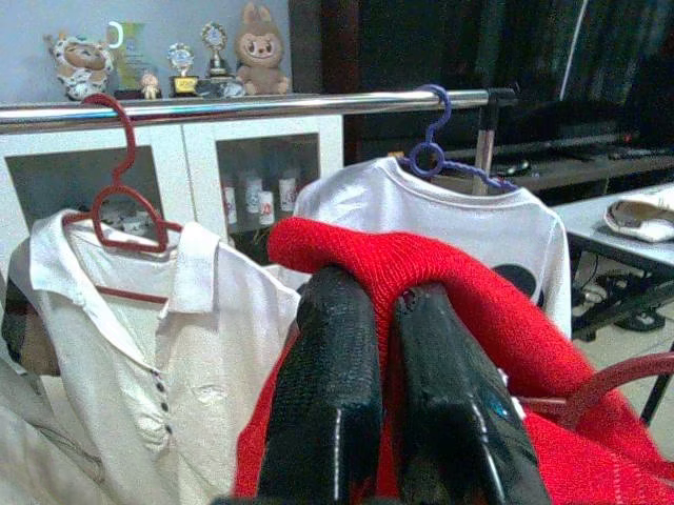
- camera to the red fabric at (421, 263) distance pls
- 8.3 centimeters
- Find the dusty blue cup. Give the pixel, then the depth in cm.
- No dusty blue cup in view, so I can't say.
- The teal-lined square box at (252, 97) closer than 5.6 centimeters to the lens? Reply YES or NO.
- I can't see the teal-lined square box here.
